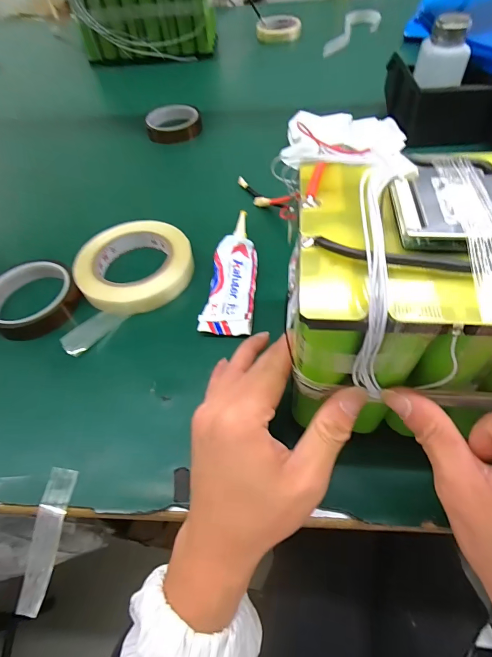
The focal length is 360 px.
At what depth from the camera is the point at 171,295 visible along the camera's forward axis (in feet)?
1.201

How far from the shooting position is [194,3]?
0.676 metres

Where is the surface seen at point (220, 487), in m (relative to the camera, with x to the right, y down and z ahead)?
(-0.014, 0.086, 0.194)

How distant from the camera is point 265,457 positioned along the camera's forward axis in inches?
7.49

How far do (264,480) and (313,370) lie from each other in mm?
66

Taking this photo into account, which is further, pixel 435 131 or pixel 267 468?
pixel 435 131

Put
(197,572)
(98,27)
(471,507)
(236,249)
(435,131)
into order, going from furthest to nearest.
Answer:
(98,27) > (435,131) > (236,249) > (197,572) > (471,507)

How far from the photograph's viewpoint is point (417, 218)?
0.179 m

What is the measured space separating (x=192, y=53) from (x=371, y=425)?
2.717ft

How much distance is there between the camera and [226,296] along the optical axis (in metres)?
0.356

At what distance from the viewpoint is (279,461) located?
0.633ft

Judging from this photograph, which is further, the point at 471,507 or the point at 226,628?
the point at 226,628

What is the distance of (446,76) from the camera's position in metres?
0.446

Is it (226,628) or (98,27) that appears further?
(98,27)

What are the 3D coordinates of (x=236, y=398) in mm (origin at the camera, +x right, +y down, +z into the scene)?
(-5, 41, 207)

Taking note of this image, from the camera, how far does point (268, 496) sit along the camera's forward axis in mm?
188

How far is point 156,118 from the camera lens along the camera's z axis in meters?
0.561

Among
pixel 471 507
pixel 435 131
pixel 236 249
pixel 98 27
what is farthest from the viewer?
pixel 98 27

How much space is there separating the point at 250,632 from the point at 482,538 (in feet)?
0.479

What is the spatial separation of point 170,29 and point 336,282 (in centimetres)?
81.0

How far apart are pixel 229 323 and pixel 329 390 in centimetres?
14.4

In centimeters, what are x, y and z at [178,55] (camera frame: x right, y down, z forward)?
(-14.0, -56.9, 74.8)
